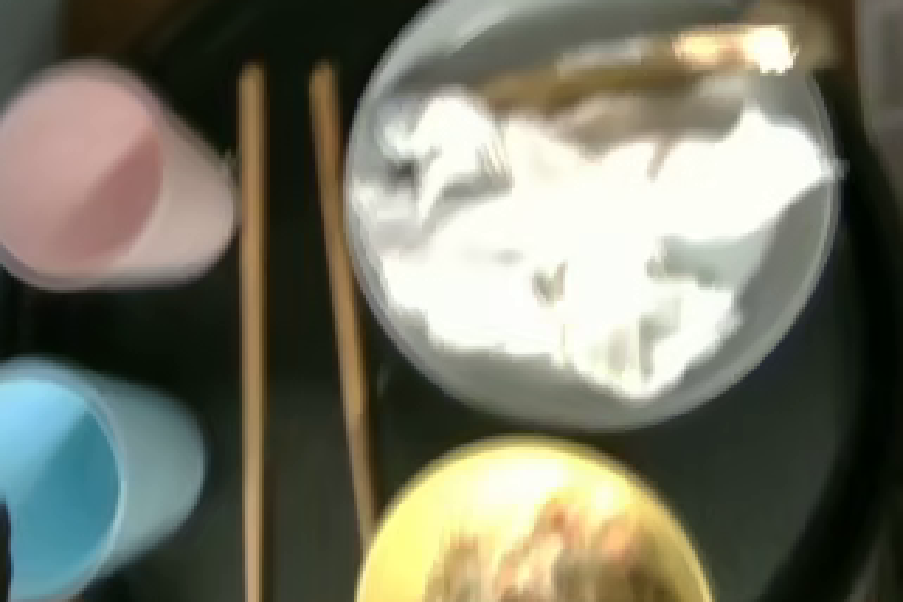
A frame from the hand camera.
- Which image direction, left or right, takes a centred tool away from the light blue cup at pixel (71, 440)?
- Right
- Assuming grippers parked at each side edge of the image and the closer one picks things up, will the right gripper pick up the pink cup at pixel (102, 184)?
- No
